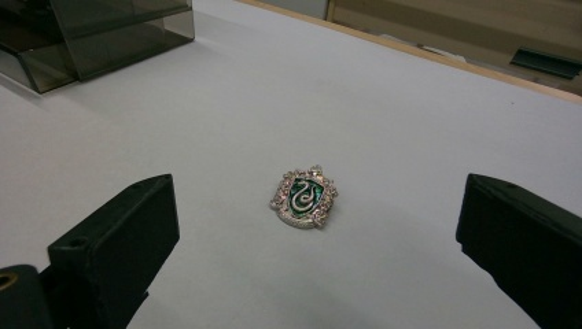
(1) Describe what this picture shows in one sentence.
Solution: A small silver and green crest with a snake on it lies on a white surface between two black gripper jaws, with a dark see-through plastic container in the back left.
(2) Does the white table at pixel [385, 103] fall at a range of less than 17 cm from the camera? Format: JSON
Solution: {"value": false}
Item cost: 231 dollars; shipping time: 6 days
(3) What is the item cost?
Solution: 231 dollars
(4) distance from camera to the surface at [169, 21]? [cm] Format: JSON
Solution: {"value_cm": 29.0}
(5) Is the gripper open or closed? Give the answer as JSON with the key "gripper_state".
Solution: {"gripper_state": "open"}
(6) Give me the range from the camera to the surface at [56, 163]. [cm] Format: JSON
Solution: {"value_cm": 17.7}
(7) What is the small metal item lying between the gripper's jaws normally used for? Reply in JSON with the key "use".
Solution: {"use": "decoration, such as a badge or charm"}
